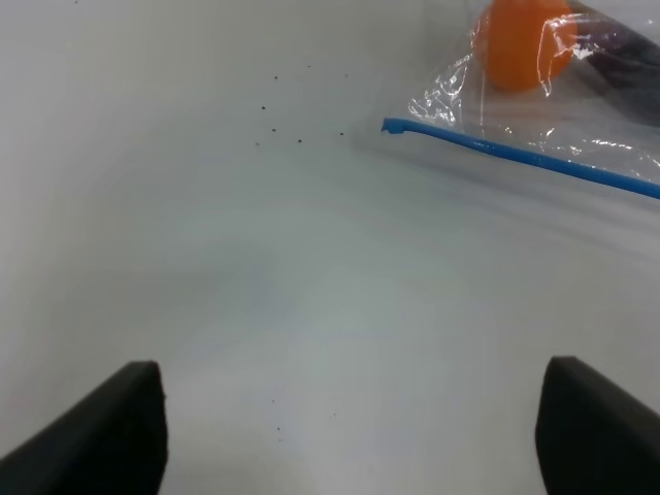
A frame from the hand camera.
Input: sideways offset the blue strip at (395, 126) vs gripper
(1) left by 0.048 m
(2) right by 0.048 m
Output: 2
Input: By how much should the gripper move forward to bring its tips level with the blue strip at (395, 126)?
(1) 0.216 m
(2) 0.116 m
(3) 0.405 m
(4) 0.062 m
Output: 3
